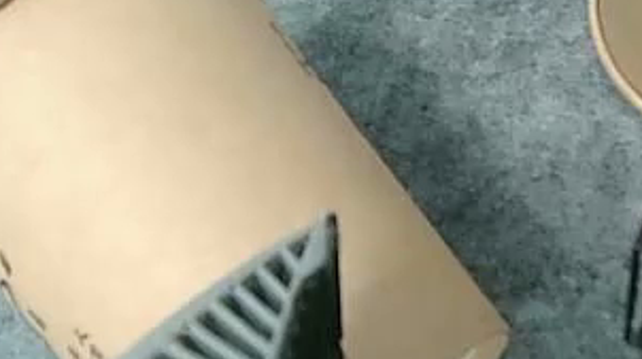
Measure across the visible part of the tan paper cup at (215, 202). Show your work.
Actual size: about 6.0 cm
Opposite edges: (59, 358), (326, 92)
Size in pixels = sqrt((326 - 59)^2 + (358 - 92)^2) = 377 px
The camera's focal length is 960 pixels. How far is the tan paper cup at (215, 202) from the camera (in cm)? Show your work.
Distance = focal length * actual size / size in pixels = 960 * 6.0 / 377 = 15.3 cm
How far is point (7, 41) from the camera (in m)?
0.15
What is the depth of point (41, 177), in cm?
14.8
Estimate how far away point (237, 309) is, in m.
0.11
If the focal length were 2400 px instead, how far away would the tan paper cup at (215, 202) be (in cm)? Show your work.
Distance = focal length * actual size / size in pixels = 2400 * 6.0 / 377 = 38.2 cm
